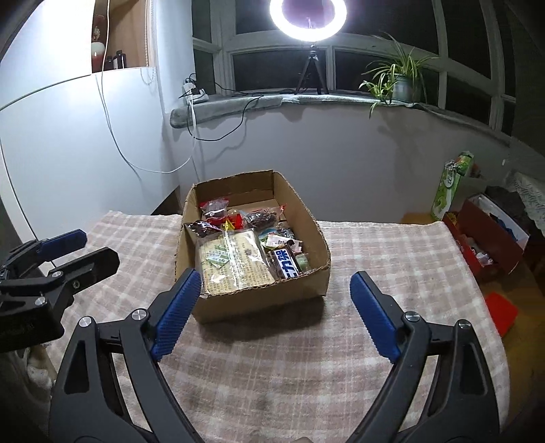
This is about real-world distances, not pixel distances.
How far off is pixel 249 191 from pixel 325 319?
11.20 inches

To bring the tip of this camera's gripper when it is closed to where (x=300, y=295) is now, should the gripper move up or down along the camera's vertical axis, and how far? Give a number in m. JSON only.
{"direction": "down", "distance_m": 0.051}

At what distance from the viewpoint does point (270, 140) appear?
2.280 ft

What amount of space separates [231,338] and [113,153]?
0.59m

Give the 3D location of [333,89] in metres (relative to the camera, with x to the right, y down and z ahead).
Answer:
(0.400, -0.837, 1.178)

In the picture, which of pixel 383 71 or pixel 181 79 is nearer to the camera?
pixel 383 71

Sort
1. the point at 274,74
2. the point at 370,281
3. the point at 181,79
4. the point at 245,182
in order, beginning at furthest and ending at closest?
1. the point at 274,74
2. the point at 181,79
3. the point at 245,182
4. the point at 370,281

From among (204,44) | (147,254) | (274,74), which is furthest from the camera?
(274,74)

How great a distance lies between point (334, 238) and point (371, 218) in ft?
1.89

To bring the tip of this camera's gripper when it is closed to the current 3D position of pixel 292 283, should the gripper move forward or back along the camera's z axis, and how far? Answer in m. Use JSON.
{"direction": "forward", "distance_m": 0.066}

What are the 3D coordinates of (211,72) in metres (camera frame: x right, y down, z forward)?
(-0.414, -0.940, 1.101)

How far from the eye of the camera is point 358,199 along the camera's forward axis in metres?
0.77

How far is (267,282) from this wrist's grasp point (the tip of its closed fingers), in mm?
102

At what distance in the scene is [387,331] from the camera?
0.07 m

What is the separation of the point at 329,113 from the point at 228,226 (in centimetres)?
52.5

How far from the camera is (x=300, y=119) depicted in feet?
2.10

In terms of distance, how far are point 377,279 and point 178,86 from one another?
3.144 ft

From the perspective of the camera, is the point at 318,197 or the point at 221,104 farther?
the point at 318,197

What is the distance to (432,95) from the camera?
1032 mm

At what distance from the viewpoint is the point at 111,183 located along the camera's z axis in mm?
470

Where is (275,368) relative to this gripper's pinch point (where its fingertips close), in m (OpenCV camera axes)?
(0.000, 0.118, 0.042)

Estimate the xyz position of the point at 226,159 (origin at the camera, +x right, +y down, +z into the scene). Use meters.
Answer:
(-0.179, -0.207, 0.757)

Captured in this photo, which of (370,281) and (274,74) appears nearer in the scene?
(370,281)

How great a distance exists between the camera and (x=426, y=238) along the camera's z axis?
0.30 m

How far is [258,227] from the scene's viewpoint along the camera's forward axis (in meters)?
0.31

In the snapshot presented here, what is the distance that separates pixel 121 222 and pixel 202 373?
40.0 cm

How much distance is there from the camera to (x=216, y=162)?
2.523 ft
